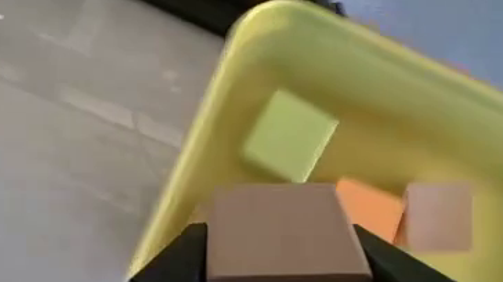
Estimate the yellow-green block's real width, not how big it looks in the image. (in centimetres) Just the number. 2.8
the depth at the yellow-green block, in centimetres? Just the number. 17.5
